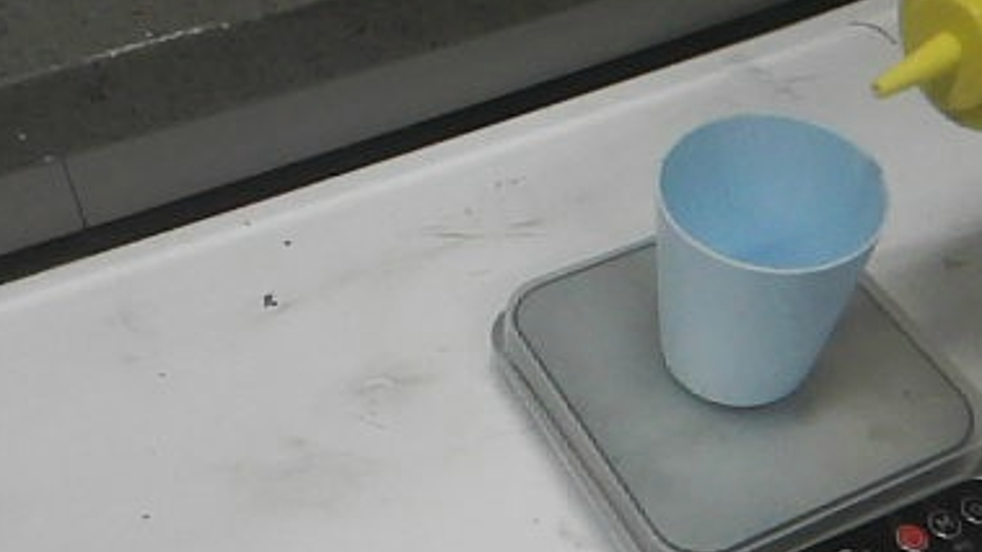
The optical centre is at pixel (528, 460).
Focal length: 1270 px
**Assuming the axes x forward, y right, z up, what is the location of the cup in cm relative to the camera?**
44.2, 8.4, 9.0

